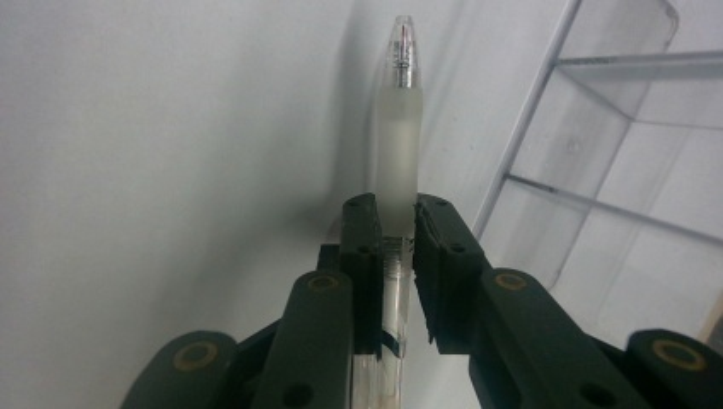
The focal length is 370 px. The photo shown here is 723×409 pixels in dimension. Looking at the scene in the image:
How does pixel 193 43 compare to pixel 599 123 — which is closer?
pixel 193 43

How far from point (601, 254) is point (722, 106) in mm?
94

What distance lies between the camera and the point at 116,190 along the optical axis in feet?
0.281

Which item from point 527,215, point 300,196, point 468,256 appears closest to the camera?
point 468,256

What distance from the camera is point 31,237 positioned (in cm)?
8.2

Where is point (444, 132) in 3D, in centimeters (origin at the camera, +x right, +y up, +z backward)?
(2.7, 2.3, -11.9)

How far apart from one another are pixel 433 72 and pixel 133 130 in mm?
82

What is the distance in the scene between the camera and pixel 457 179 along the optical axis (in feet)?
0.416

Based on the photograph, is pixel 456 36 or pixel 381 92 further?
pixel 456 36

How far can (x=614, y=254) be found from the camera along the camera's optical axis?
0.179 metres

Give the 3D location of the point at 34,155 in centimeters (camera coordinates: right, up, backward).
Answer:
(-6.9, 1.0, -7.8)

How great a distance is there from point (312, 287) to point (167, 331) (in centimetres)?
5.9

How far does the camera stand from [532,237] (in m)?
0.151

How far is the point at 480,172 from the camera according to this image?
130mm

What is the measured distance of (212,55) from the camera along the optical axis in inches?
3.37

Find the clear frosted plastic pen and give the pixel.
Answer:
[398, 128]

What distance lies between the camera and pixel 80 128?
80mm

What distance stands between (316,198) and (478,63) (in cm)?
6.6
